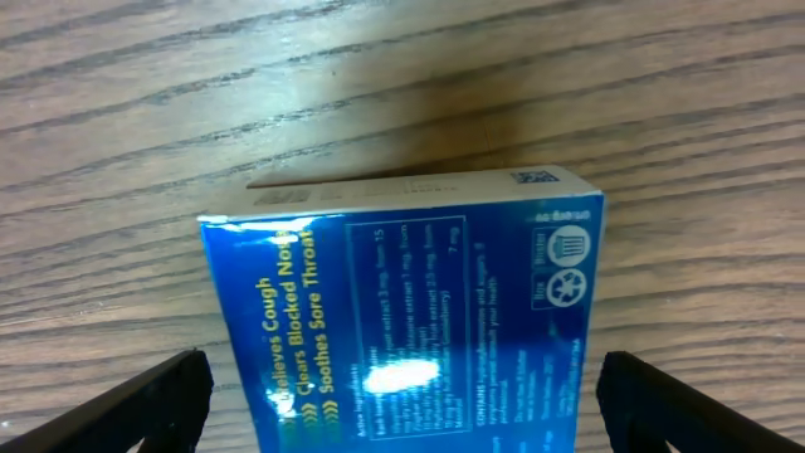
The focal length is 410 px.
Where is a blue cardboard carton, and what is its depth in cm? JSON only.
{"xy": [404, 283], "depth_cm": 8.5}
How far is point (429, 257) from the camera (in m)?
0.084
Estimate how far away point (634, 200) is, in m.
0.111
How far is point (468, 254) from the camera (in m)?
0.084
